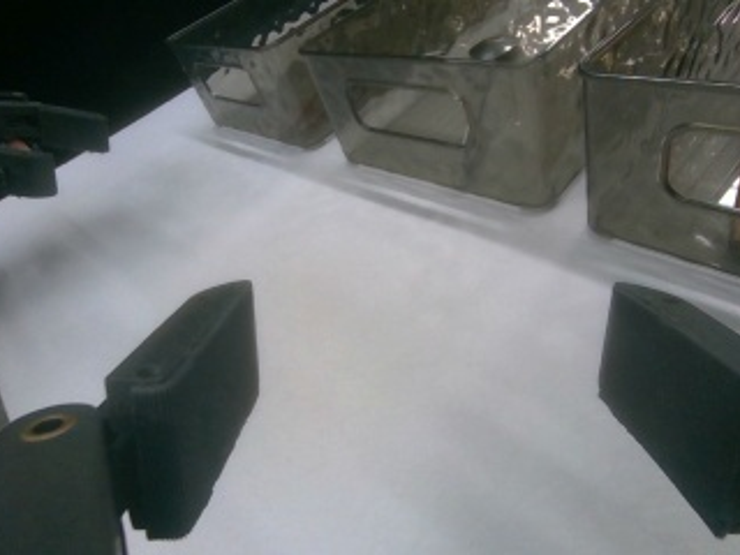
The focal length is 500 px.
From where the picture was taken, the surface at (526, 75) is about 0.20 metres away.
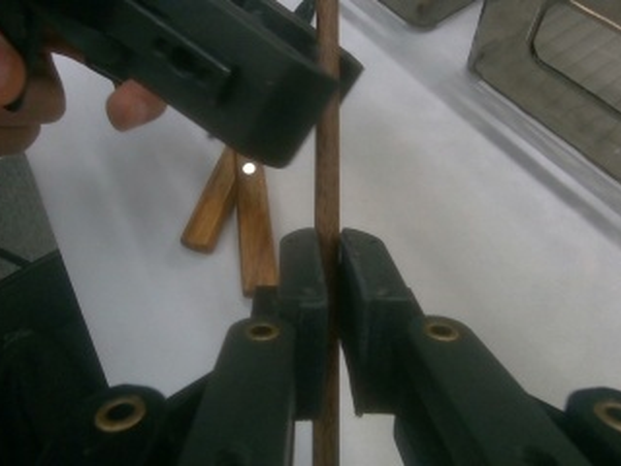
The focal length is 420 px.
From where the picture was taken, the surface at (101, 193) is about 0.22 metres away.
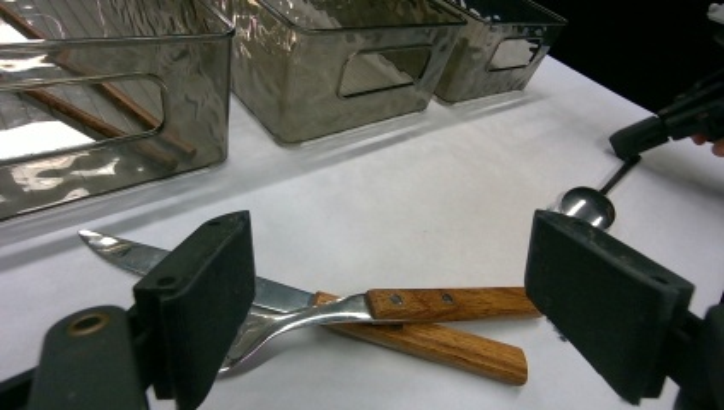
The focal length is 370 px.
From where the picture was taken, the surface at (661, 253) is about 0.26 metres away.
